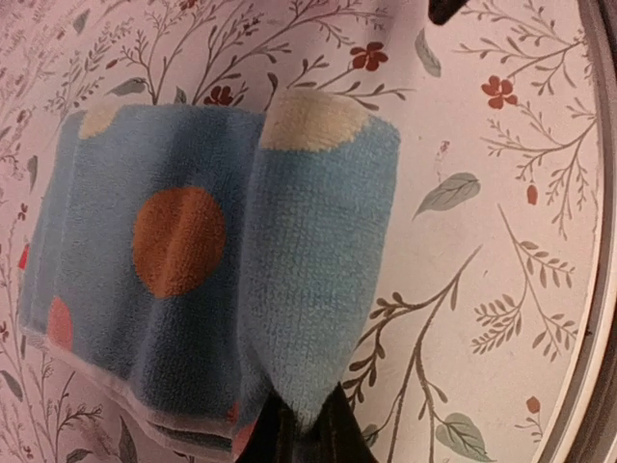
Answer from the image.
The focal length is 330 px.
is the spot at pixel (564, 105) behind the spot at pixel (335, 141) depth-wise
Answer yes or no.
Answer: yes
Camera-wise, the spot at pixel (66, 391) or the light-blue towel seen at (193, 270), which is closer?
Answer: the light-blue towel seen at (193, 270)
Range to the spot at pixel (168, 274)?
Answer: 4.2 inches
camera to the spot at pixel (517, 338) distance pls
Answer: 4.2 inches
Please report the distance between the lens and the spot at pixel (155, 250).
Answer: 4.5 inches
